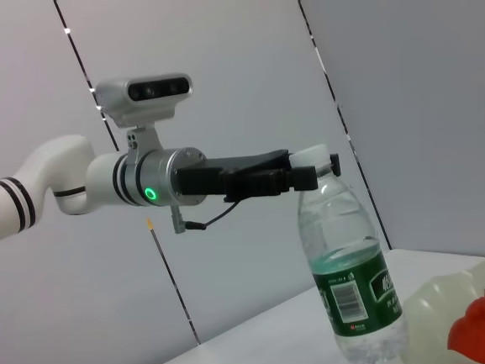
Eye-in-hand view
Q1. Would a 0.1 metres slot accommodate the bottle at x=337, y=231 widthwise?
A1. yes

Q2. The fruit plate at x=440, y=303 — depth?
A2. 0.560 metres

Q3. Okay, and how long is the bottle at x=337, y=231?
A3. 0.192 metres

